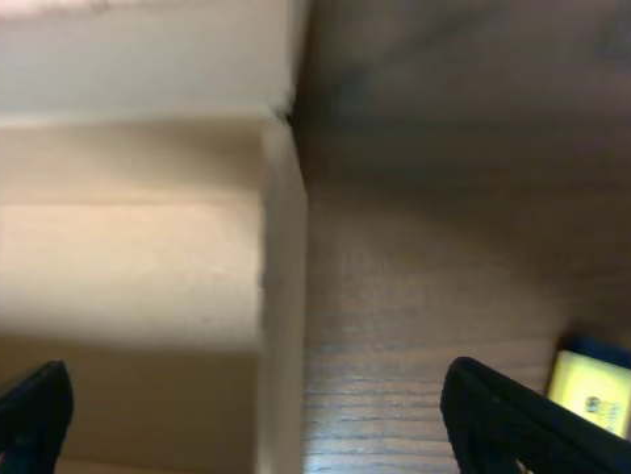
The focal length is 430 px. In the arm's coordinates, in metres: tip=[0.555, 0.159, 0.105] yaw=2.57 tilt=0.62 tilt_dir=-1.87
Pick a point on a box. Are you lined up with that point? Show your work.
Box: at (71, 199)
Where the gripper would land if lowered straight down: (298, 348)
Offset right in the image ~ -0.115 m
Offset up in the image ~ 0.073 m
Image right, in the arm's axes = (cos(yaw), sin(yaw)) = (cos(2.57), sin(2.57)) = (-0.841, 0.541)
Image up, in the arm's axes = (-sin(yaw), cos(yaw)) = (-0.541, -0.841)
Move = offset right * image right + offset up * image up = -0.115 * (-0.841, 0.541) + 0.073 * (-0.541, -0.841) = (0.057, -0.124) m
Goal = tip + move = (0.555, 0.159) + (0.057, -0.124) = (0.612, 0.035) m
Distance to move = sqrt(0.057**2 + (-0.124)**2) = 0.136 m
Lined up (within 0.02 m)? 0.136 >= 0.02, so no
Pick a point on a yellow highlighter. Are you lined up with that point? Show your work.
Yellow highlighter: at (594, 382)
Where the gripper would land if lowered straight down: (298, 348)
Offset right in the image ~ 0.117 m
Offset up in the image ~ -0.009 m
Image right, in the arm's axes = (cos(yaw), sin(yaw)) = (cos(2.57), sin(2.57)) = (-0.841, 0.541)
Image up, in the arm's axes = (-sin(yaw), cos(yaw)) = (-0.541, -0.841)
Move = offset right * image right + offset up * image up = 0.117 * (-0.841, 0.541) + (-0.009) * (-0.541, -0.841) = (-0.094, 0.071) m
Goal = tip + move = (0.555, 0.159) + (-0.094, 0.071) = (0.461, 0.230) m
Distance to move = sqrt((-0.094)**2 + 0.071**2) = 0.118 m
Lined up (within 0.02 m)? 0.118 >= 0.02, so no
